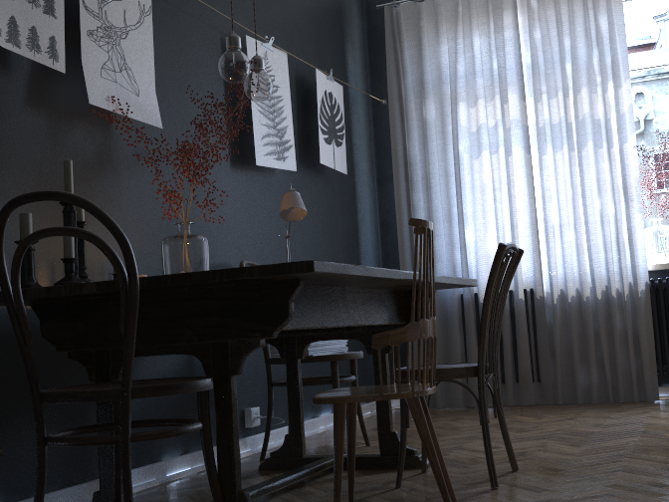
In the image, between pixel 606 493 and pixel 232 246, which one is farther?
pixel 232 246

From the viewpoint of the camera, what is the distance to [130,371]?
2106 millimetres

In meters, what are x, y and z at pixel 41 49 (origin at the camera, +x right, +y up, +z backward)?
(-0.99, 0.69, -3.05)

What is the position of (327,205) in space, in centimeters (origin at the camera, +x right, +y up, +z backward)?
(-4, 28, -541)

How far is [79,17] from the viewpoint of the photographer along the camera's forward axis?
3400 millimetres

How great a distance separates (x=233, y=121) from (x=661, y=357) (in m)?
2.93

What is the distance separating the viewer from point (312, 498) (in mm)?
2970

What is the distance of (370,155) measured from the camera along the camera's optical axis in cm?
622

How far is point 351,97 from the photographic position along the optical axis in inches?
236

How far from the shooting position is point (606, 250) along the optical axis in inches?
212

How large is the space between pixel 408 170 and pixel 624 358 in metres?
1.86

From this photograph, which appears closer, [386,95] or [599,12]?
[599,12]

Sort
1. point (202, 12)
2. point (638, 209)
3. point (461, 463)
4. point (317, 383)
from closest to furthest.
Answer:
point (461, 463), point (317, 383), point (202, 12), point (638, 209)

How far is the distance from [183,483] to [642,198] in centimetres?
347

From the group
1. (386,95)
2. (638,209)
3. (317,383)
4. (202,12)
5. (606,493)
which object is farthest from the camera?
(386,95)

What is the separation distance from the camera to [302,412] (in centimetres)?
366

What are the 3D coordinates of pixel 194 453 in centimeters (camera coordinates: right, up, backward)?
(-59, -86, -379)

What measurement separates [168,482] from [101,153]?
132 cm

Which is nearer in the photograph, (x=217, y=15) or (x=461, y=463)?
(x=461, y=463)

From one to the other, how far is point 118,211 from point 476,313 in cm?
291

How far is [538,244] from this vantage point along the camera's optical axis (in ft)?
18.3

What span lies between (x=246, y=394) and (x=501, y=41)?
295 cm

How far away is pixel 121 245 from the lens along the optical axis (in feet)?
6.77
